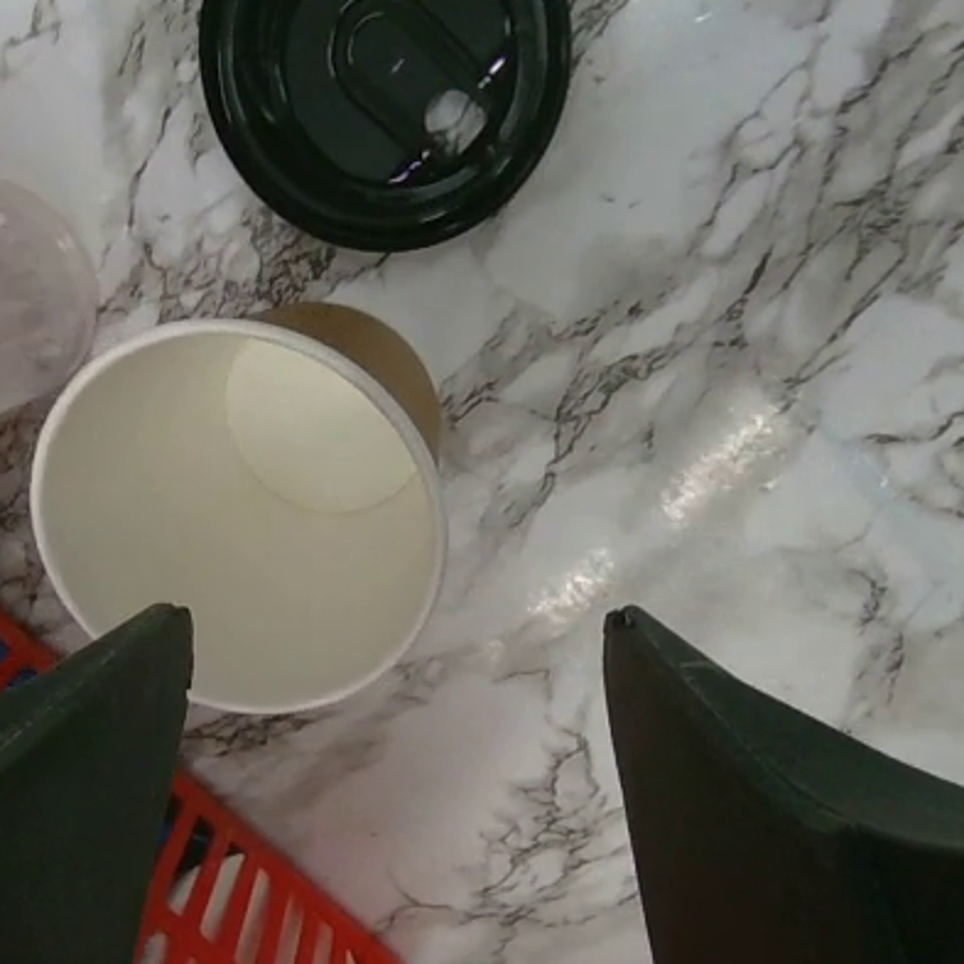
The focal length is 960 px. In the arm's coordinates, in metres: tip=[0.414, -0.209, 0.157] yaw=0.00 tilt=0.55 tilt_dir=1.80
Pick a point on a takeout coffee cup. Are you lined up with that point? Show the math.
Takeout coffee cup: at (236, 469)
Spot straight below the gripper: (437, 511)
Gap right in the image ≈ -0.073 m
Gap up in the image ≈ -0.022 m, after correcting for the viewing angle (in raw pixels, the point is above the landing spot)
Image right, in the arm's axes = (cos(yaw), sin(yaw)) = (cos(0.00), sin(0.00)) = (1.000, 0.000)
Image up, in the arm's axes = (-sin(yaw), cos(yaw)) = (0.000, 1.000)
Move = gap right × image right + gap up × image up = -0.073 × (1.000, 0.000) + (-0.022) × (0.000, 1.000) = (-0.073, -0.022) m
Target = tip + move = (0.414, -0.209) + (-0.073, -0.022) = (0.341, -0.231) m
Length of the move = √((-0.073)² + (-0.022)²) = 0.076 m
Lined up (within 0.02 m)? 0.076 ≥ 0.02, so no
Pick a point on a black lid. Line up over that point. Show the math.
Black lid: at (383, 30)
Spot straight below the gripper: (437, 511)
Gap right in the image ≈ -0.024 m
Gap up in the image ≈ 0.097 m
Image right, in the arm's axes = (cos(yaw), sin(yaw)) = (cos(0.00), sin(0.00)) = (1.000, 0.000)
Image up, in the arm's axes = (-sin(yaw), cos(yaw)) = (0.000, 1.000)
Move = gap right × image right + gap up × image up = -0.024 × (1.000, 0.000) + 0.097 × (0.000, 1.000) = (-0.024, 0.097) m
Target = tip + move = (0.414, -0.209) + (-0.024, 0.097) = (0.390, -0.112) m
Length of the move = √((-0.024)² + 0.097²) = 0.100 m
Already lined up (within 0.02 m)? 0.100 ≥ 0.02, so no
